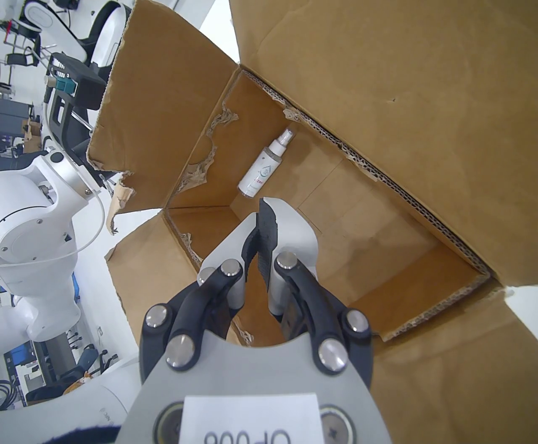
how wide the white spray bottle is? It's about 3.8 cm across.
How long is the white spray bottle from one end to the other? Roughly 13.9 cm.
